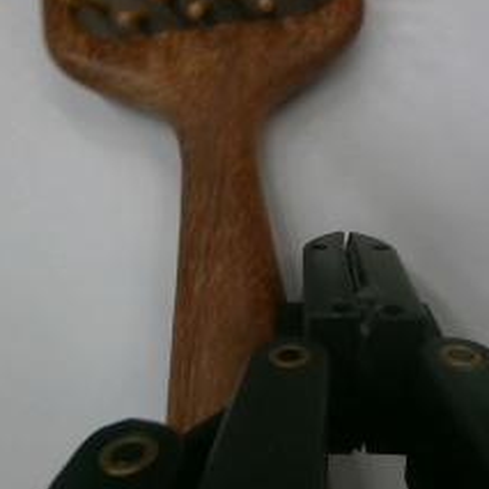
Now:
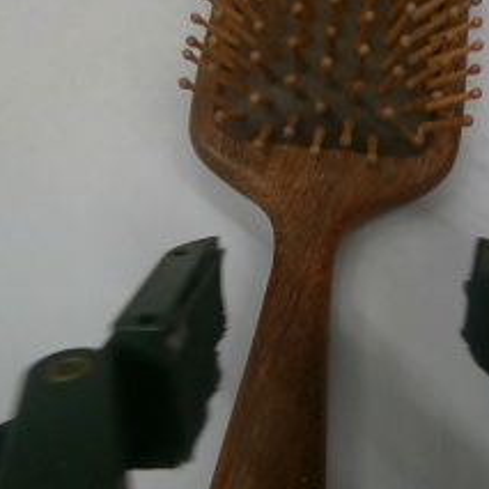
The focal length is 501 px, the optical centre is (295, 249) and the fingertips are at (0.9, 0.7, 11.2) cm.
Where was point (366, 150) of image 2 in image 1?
[259, 16]
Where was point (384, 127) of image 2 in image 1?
out of view
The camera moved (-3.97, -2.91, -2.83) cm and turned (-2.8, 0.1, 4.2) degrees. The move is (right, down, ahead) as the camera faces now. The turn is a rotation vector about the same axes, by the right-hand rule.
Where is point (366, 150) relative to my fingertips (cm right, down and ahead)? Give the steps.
In image 1: (259, 16)
Lens distortion: small
Corrected for the turn = (259, 16) rotated by (2.8, -0.1, -4.2) degrees = (239, -11)
Shift in y = -11 - 150 = -161 px
Pixels from centre = -11 - 249 = -260 px
Depth = (focal length * move down - pixels from centre * move ahead) / shift = (501 * (-2.91) - (-260) * (-2.83)) / (-161) = (-1457.91 - 735.8) / (-161) = -2193.71 / (-161) = 13.6 cm
Right of the camera = (x - centre x) * depth / focal length = (366 - 295) * 13.6 / 501 = 1.9 cm
Down from the camera = (y - centre y) * depth / focal length = (150 - 249) * 13.6 / 501 = -2.7 cm
From the fingertips = (right, down, depth) - fingertips = (1.9, -2.7, 13.6) - (0.9, 0.7, 11.2) = (1.0, -3.4, 2.4) cm
Between the fingers? no
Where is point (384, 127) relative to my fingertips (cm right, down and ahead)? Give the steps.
In image 1: out of view, so can't triangulate
Estimated depth ~ 14.0 cm
Right of the camera = (x - centre x) * depth / focal length = (384 - 295) * 14.0 / 501 = 2.5 cm
Down from the camera = (y - centre y) * depth / focal length = (127 - 249) * 14.0 / 501 = -3.4 cm
From the fingertips = (right, down, depth) - fingertips = (2.5, -3.4, 14.0) - (0.9, 0.7, 11.2) = (1.6, -4.1, 2.8) cm
Between the fingers? no
